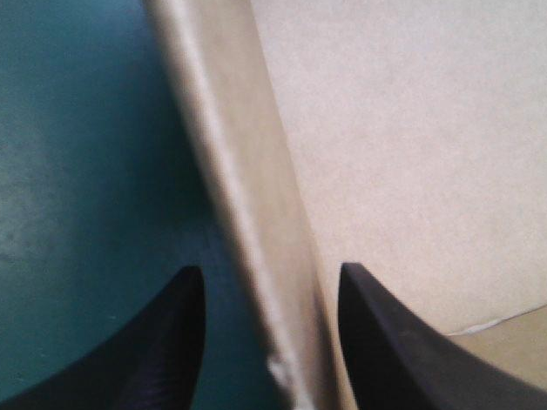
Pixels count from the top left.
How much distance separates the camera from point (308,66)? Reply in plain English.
Measured from the camera, point (308,66) is 6.5 inches away.
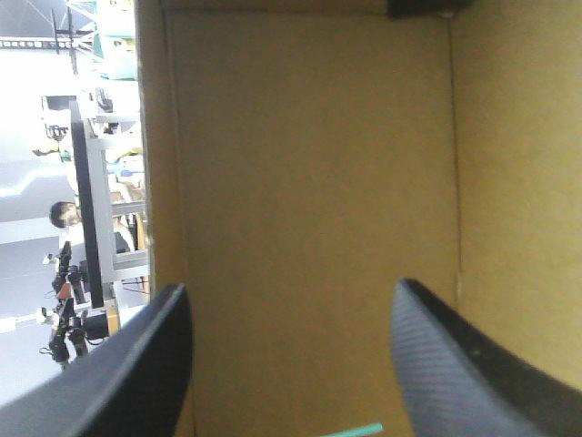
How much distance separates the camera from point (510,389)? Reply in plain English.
Measured from the camera, point (510,389) is 2.7 inches away.
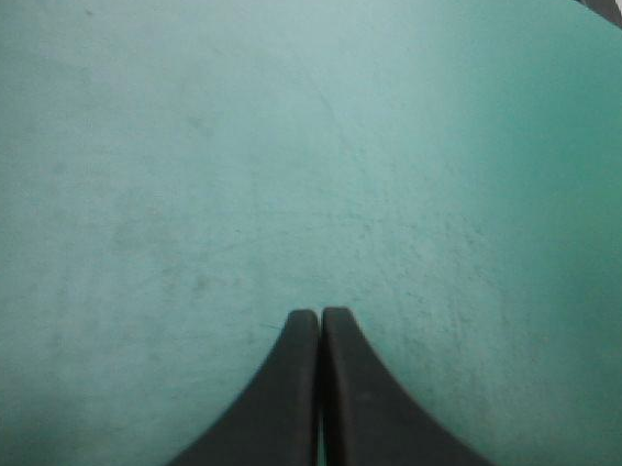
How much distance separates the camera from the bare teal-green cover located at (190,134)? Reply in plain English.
Measured from the camera, the bare teal-green cover located at (190,134) is 10.8 inches away.
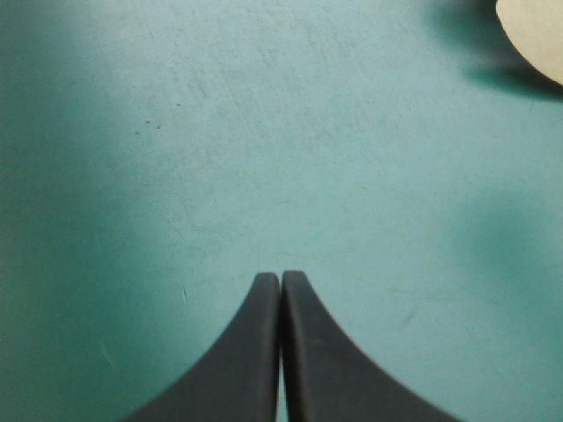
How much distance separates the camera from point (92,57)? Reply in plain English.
Measured from the camera, point (92,57) is 14.9 inches away.
